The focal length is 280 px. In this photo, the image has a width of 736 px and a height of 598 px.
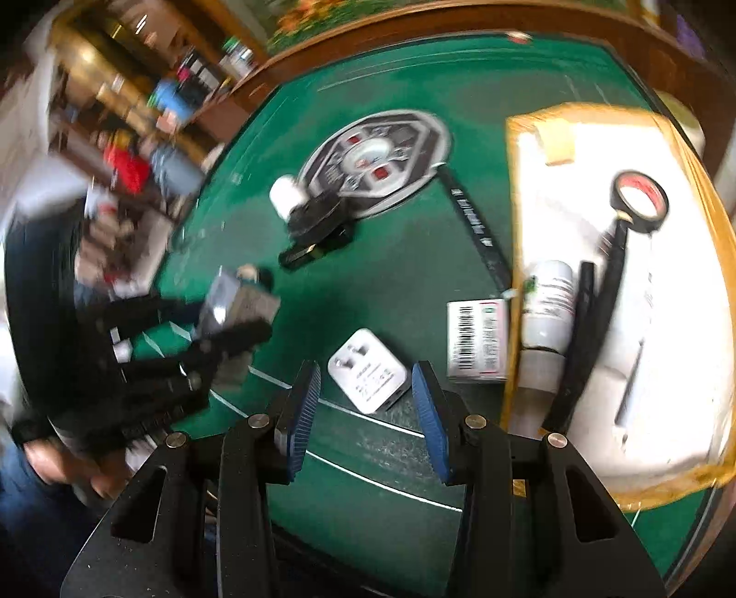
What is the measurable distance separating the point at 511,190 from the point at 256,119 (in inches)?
24.20

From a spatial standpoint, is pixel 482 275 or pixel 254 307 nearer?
pixel 254 307

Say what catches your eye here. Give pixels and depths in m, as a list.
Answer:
- yellow-rimmed tray (520, 219): 0.191 m
- white plug adapter (368, 370): 0.179 m

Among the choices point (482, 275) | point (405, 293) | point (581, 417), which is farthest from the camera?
point (405, 293)

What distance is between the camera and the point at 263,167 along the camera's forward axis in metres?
0.403

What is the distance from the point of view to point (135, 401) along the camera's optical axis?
0.083 metres

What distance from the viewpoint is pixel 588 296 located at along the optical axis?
12.7 centimetres

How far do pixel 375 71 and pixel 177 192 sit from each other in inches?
41.26

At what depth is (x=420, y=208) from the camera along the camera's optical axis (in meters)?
0.239

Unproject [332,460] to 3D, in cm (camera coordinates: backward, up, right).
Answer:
(-18.9, -12.1, -2.4)

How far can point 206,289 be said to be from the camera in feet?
1.124

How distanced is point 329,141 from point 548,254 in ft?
1.032

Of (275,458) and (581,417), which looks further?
(581,417)

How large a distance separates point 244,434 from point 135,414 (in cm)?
5.9

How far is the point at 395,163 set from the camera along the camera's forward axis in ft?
0.896

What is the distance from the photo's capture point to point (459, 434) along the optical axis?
0.073 metres

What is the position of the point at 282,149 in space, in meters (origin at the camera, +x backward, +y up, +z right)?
(-0.401, 0.246, -0.134)

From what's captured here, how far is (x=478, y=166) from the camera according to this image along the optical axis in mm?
229
